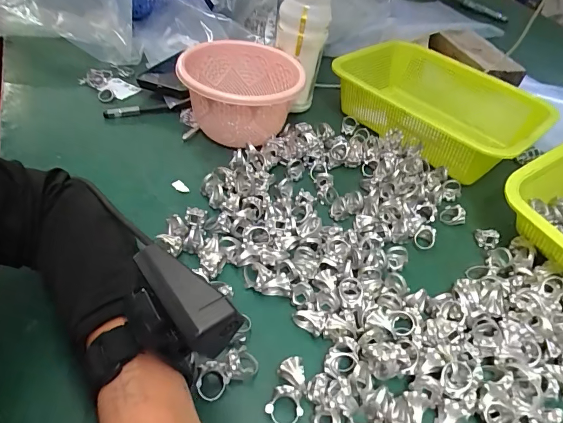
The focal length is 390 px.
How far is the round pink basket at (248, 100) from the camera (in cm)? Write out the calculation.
Edges: (176, 76), (306, 76)
True size ~ 16.2 cm
Apparent size = 306 - 176 = 130 px
Depth = focal length * true size / apparent size = 390 * 16.2 / 130 = 48.6 cm
